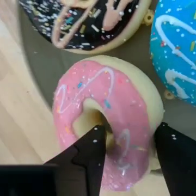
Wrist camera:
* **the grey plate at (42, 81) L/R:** Left
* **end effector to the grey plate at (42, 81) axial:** 7cm
